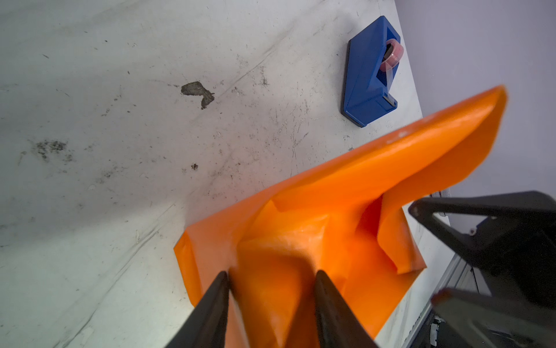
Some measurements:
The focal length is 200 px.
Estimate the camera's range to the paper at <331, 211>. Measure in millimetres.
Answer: 97 mm.
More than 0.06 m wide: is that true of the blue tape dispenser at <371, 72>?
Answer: Yes.
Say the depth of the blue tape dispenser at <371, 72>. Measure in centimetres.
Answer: 30.2 cm.
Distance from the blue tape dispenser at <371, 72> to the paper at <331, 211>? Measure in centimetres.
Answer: 29.0 cm.
